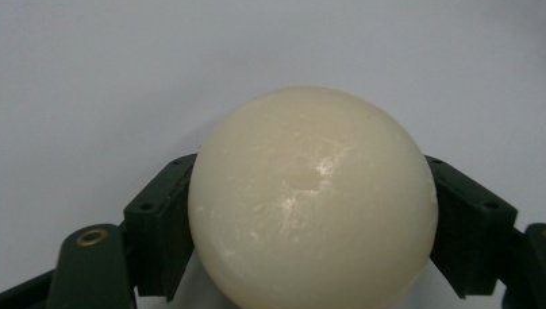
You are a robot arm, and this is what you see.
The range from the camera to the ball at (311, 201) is 65 millimetres.
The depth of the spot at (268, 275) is 61 millimetres.
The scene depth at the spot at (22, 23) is 144 millimetres.
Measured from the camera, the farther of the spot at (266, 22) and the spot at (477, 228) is the spot at (266, 22).
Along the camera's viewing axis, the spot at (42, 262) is 96 millimetres out.
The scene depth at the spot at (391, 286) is 65 millimetres.
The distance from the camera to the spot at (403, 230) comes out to 66 millimetres.
